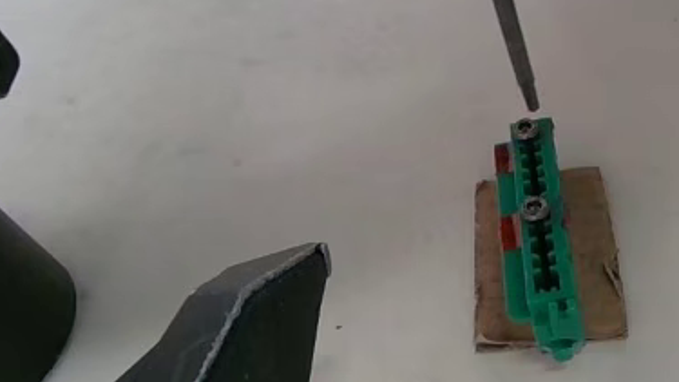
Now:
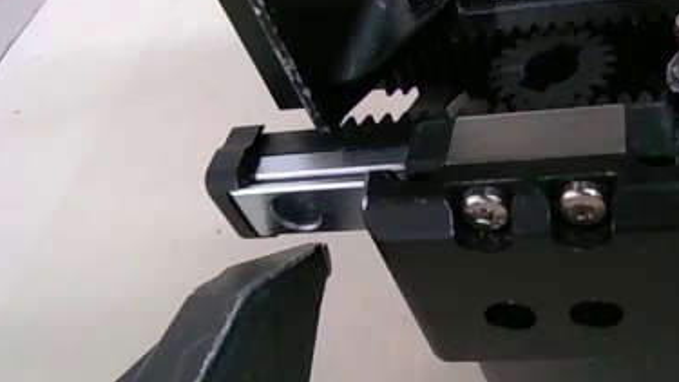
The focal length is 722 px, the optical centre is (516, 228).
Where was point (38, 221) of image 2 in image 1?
out of view
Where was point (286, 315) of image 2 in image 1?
on the gripper
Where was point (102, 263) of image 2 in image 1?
out of view
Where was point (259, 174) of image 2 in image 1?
out of view
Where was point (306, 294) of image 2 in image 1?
on the gripper
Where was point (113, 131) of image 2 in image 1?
out of view
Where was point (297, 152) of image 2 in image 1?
out of view
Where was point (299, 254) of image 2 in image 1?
on the gripper
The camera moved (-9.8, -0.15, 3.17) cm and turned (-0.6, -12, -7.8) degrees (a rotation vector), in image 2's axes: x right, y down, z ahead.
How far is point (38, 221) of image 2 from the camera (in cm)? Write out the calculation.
In image 1: out of view, so can't triangulate
Depth by eye ≈ 18.0 cm
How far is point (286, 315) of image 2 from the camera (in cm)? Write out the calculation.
In image 1: it moves with the camera, so can't triangulate
Depth by eye ≈ 8.9 cm
